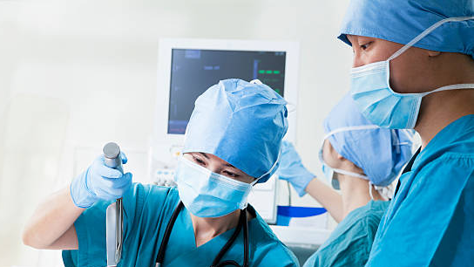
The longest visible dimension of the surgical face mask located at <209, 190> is 17 cm.
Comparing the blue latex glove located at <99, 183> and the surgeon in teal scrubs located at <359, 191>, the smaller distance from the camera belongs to the blue latex glove.
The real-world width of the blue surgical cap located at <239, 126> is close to 20 cm.
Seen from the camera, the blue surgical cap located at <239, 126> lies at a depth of 155 cm.
